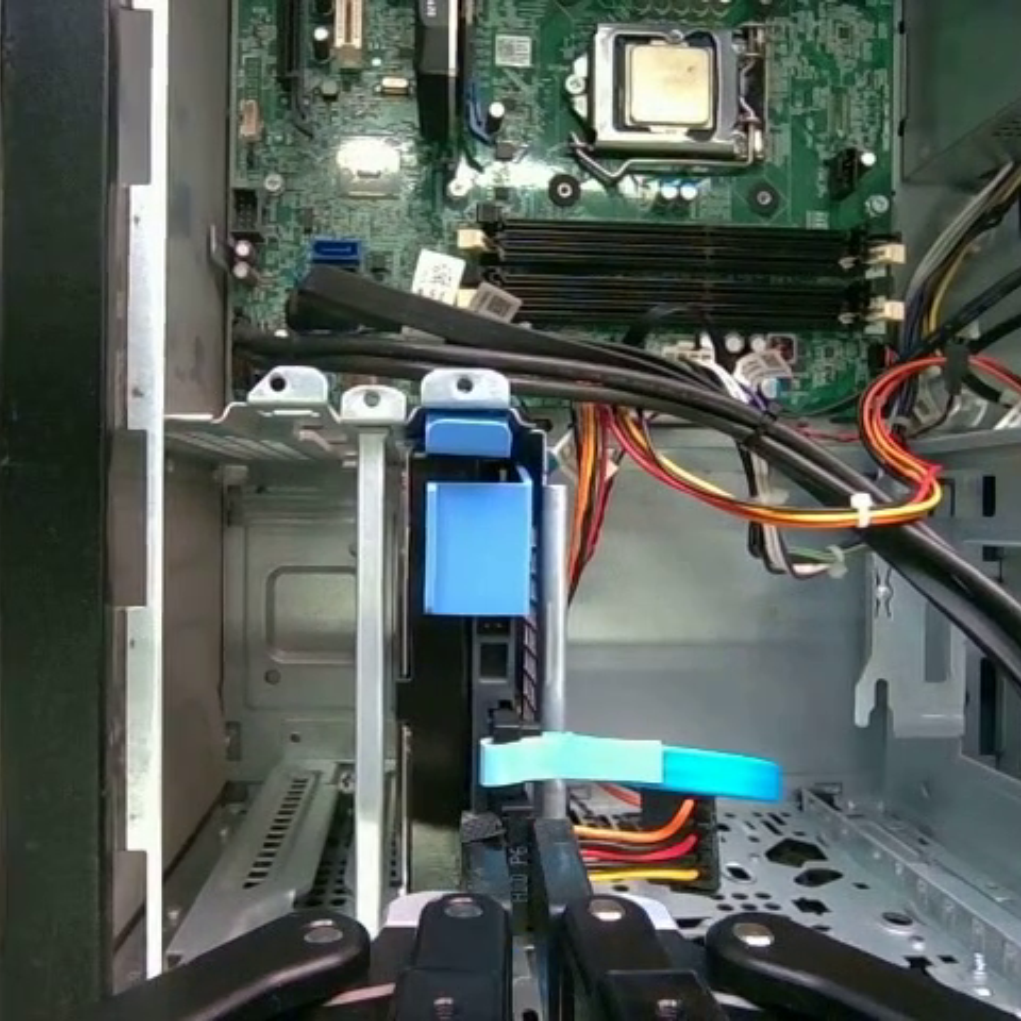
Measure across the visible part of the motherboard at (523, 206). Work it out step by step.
Physical size ≈ 24.2 cm
Edge pixels: (232, 206), (890, 206)
Apparent size = 890 − 232 = 658 px
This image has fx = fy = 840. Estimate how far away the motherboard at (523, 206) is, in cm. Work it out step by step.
Distance = focal length × physical size ÷ apparent size = 840 × 24.2 ÷ 658 = 30.9 cm
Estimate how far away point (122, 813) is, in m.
0.150
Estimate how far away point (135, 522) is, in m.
0.152
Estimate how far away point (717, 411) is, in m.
0.249
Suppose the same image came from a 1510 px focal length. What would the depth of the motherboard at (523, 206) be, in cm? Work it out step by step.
Distance = focal length × physical size ÷ apparent size = 1510 × 24.2 ÷ 658 = 55.5 cm
